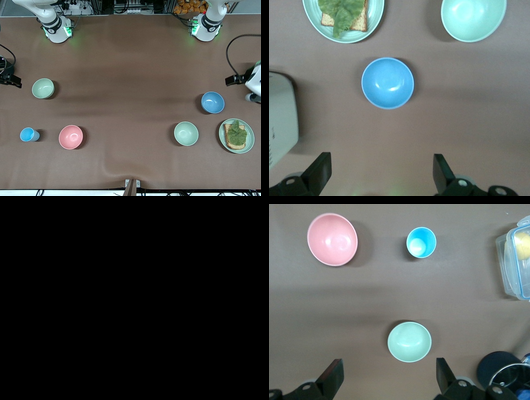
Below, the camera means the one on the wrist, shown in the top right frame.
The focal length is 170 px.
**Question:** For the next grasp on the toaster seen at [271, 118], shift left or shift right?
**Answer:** left

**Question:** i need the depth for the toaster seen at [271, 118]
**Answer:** 42.7 centimeters

